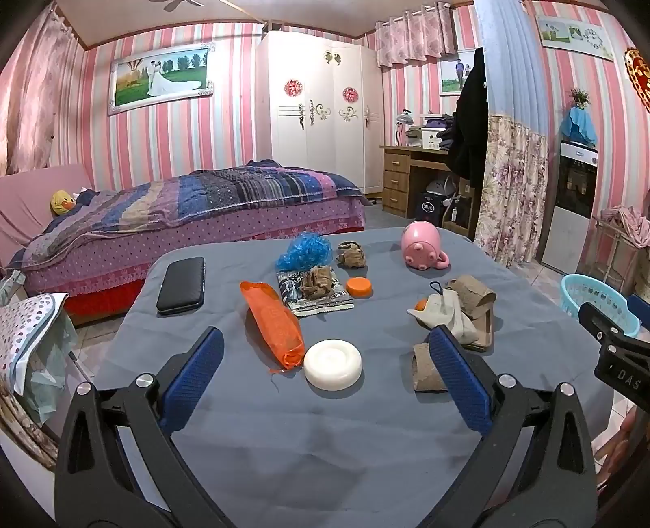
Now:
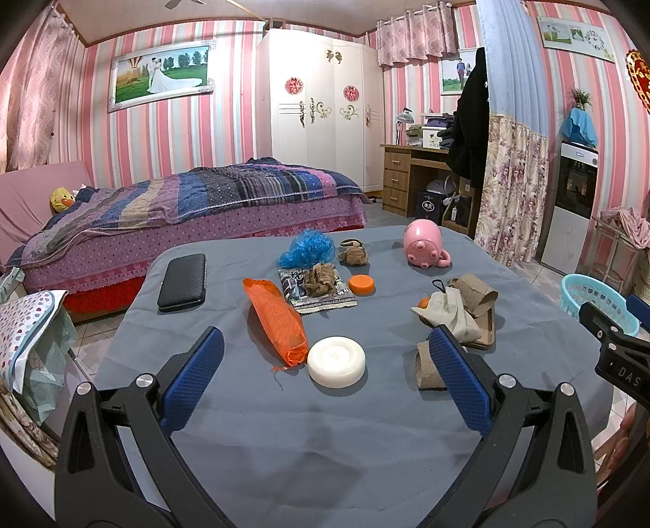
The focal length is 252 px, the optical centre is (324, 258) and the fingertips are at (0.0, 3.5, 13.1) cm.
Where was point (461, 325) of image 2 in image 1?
[458, 327]
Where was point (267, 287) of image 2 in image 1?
[264, 290]
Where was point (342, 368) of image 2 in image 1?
[338, 371]
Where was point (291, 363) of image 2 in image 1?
[287, 366]
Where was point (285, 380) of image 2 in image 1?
[282, 383]
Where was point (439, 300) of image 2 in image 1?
[436, 302]
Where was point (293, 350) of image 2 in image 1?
[289, 352]
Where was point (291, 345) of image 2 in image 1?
[287, 348]
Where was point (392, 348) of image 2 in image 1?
[389, 350]
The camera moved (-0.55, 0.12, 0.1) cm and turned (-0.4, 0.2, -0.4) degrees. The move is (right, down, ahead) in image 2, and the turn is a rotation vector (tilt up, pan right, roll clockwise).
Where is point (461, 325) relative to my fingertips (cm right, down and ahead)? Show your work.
Match in image 1: (458, 327)
Lens distortion: too large to triangulate
Estimated depth ≈ 24.3 cm
Right of the camera ≈ 15.2 cm
Down from the camera ≈ 7.4 cm
Offset = (right, down, depth) − fingertips = (15.2, 7.4, 24.3) − (0.0, 3.5, 13.1) = (15.2, 3.9, 11.2) cm
Between the fingers? no
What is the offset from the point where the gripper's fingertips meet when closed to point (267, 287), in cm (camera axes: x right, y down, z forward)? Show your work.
Match in image 1: (264, 290)
Lens distortion: small
Corrected for the turn = (264, 290) rotated by (0.4, -0.2, 0.4) degrees = (263, 288)
Parallax in x = 263 − 267 = -4 px, too small to triangulate
Estimated depth ≈ 34.5 cm
Right of the camera ≈ -8.0 cm
Down from the camera ≈ 4.1 cm
Offset = (right, down, depth) − fingertips = (-8.0, 4.1, 34.5) − (0.0, 3.5, 13.1) = (-8.0, 0.6, 21.4) cm
Between the fingers? no
